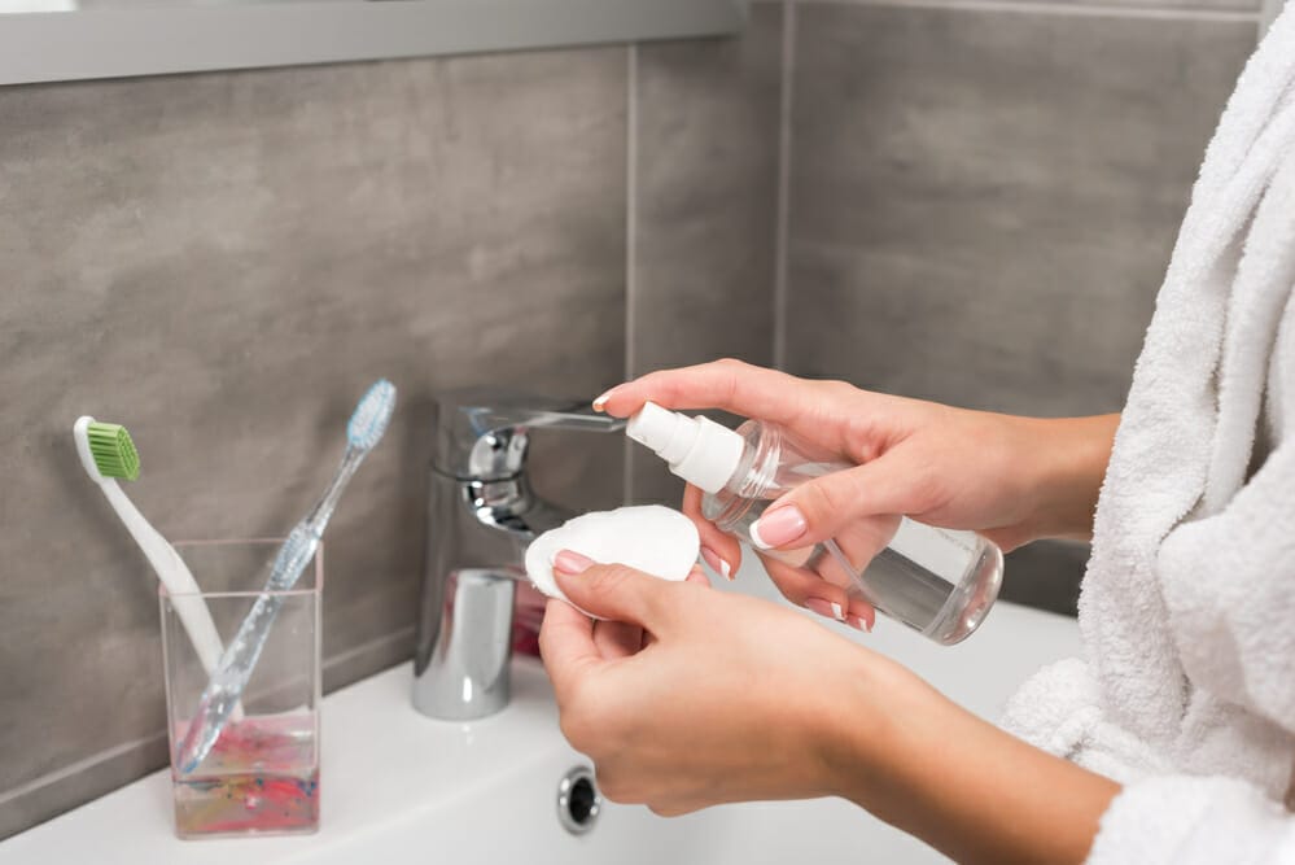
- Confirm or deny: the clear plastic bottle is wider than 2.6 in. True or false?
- False.
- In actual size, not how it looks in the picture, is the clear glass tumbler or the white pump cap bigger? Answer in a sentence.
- Judging true size, the larger of the clear glass tumbler and the white pump cap is the clear glass tumbler.
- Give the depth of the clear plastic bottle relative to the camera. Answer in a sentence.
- From the viewpoint of this photo, the clear plastic bottle is 30.1 in away.
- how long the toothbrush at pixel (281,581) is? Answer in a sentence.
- At full length, the toothbrush at pixel (281,581) measures close to 6.6 in.
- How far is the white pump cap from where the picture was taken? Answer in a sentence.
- Measured from the camera, the white pump cap is 28.2 in away.
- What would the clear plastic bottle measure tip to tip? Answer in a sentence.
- The physical length of the clear plastic bottle comes to roughly 5.6 in.
